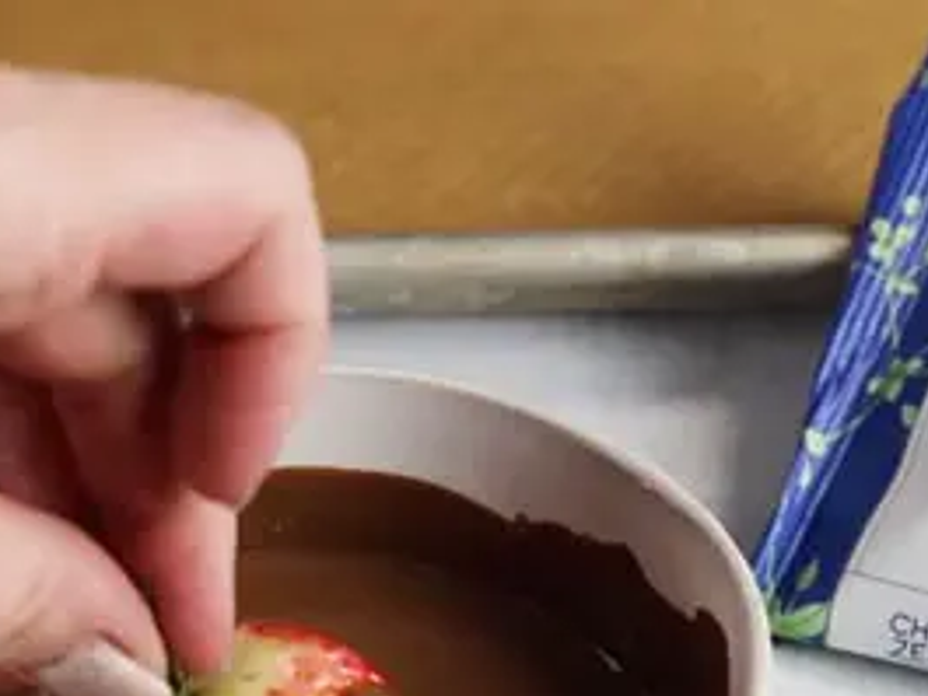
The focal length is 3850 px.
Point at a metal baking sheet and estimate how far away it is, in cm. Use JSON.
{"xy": [590, 271], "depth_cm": 66.0}
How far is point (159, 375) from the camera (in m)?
0.520
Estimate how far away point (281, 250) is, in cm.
48.7
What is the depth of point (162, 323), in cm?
51.4
